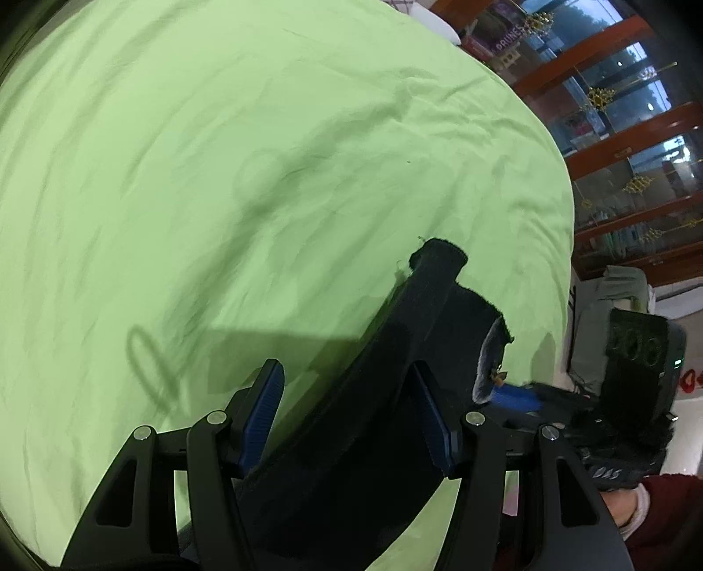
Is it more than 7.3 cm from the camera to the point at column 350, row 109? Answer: Yep.
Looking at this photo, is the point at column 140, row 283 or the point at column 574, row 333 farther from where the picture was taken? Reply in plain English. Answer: Farther: the point at column 574, row 333
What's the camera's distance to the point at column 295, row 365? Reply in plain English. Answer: About 13.6 cm from the camera.
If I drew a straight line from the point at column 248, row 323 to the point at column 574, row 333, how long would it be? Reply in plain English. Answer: ~245.3 cm
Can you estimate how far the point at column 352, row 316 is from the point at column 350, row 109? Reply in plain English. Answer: Looks like 15.3 cm.
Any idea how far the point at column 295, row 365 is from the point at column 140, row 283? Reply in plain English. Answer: Best guess: 9.3 cm.
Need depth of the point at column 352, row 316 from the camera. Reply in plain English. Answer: Maybe 15.0 cm.
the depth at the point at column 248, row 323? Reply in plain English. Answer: 13.0 cm, roughly.
